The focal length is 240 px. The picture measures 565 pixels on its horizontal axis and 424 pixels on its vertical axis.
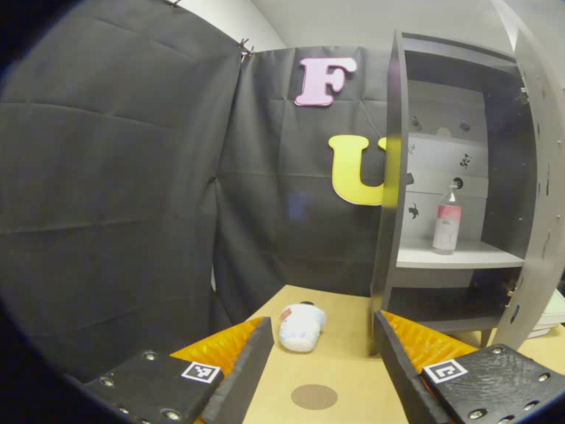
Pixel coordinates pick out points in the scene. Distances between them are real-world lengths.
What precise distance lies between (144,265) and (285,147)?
2.729 feet

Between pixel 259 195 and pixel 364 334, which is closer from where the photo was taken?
pixel 364 334

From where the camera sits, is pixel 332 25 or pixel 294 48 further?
pixel 332 25

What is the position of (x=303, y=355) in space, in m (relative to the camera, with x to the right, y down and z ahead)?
(0.040, 0.475, 0.565)

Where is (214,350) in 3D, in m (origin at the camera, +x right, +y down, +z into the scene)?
(-0.042, 0.086, 0.105)

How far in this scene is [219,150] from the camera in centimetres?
110.8

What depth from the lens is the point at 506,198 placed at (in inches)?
17.84

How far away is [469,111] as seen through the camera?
0.567 meters

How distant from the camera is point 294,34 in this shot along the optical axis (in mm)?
1899

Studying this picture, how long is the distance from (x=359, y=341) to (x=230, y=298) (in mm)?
770

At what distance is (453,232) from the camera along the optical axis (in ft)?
1.555

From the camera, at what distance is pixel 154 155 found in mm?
820

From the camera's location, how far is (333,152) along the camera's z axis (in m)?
0.943

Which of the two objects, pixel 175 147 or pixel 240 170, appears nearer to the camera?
pixel 175 147

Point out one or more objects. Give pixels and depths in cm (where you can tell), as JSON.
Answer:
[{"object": "grey cabinet", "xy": [401, 174]}, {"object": "table", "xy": [353, 373], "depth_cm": 46.9}, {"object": "white shelf", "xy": [463, 255], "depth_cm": 46.8}, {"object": "pink label", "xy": [447, 222], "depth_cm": 47.6}, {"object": "round brown coaster", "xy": [314, 396]}]

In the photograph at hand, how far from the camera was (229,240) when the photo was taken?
3.640 ft

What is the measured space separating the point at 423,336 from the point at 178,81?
118.8 centimetres

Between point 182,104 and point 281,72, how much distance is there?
536 millimetres
